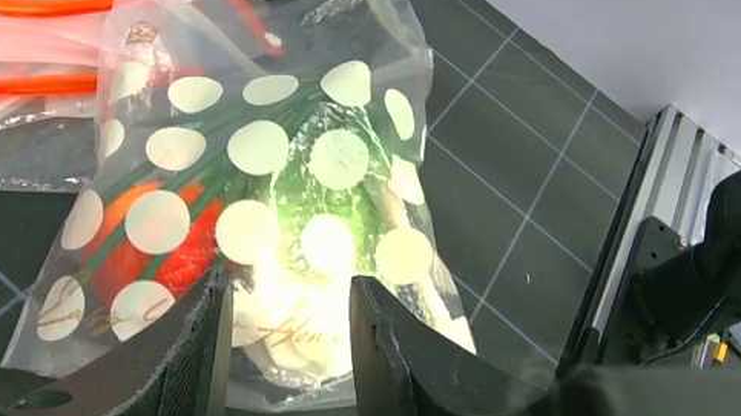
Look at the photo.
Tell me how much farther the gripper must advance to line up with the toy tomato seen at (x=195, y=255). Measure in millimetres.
76
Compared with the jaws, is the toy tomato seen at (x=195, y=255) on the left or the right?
left
